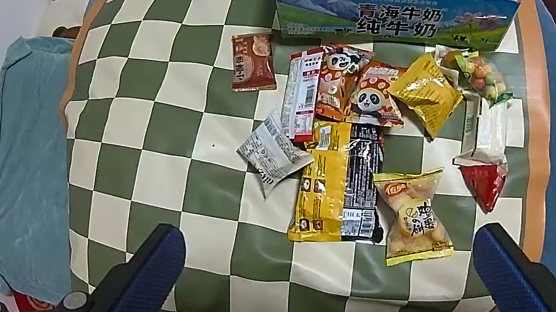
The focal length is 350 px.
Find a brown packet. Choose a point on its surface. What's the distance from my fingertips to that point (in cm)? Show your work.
Where the fingertips would meet: pixel (325, 211), depth ~ 13.1 cm
Brown packet: pixel (250, 70), depth ~ 49.1 cm
Ahead = object depth - fingertip depth = 49.1 - 13.1 = 36.0 cm
Right of the fingertips ~ -10.8 cm
Down from the fingertips ~ -10.6 cm
Total distance = sqrt(ahead**2 + right**2 + down**2) = sqrt(36.0**2 + (-10.8)**2 + (-10.6)**2) = 39.1 cm
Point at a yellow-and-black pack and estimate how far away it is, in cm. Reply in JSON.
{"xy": [340, 188], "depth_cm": 42.5}
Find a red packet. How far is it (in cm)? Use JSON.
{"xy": [483, 184], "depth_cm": 41.5}
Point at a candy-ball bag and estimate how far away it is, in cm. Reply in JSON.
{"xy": [483, 78], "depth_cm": 44.7}
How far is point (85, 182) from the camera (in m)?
0.435
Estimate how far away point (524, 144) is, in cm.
44.4
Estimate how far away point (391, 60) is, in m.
0.480
